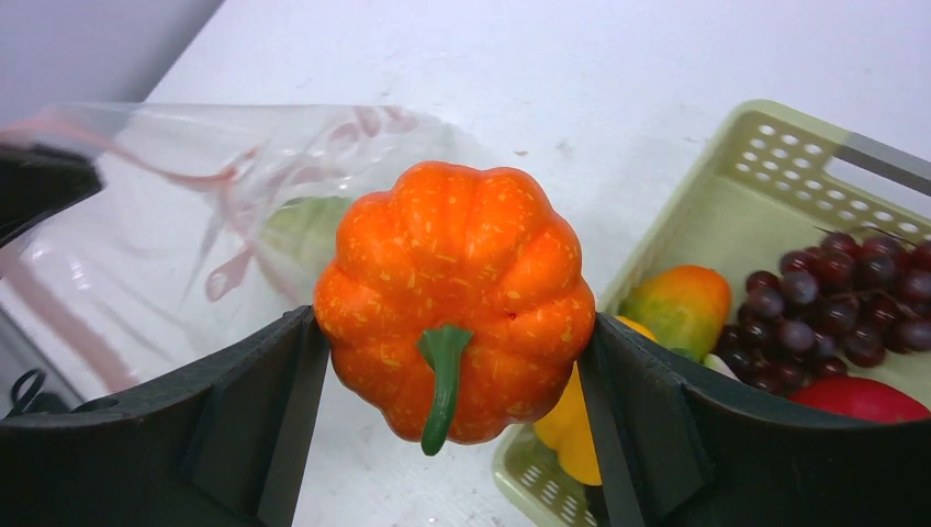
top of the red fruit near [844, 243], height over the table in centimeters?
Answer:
Its top is 5.5 centimetres up.
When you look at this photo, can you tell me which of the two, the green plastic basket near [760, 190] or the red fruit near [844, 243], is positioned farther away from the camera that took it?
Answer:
The green plastic basket.
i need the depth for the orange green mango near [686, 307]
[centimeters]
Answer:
Estimated at 30.4 centimetres.
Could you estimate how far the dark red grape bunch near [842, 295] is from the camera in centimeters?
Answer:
It's 28.5 centimetres away.
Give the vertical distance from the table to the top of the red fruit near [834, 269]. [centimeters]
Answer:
It reaches 6.8 centimetres.
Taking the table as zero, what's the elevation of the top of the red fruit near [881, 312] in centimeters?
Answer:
Its top is 5.2 centimetres up.
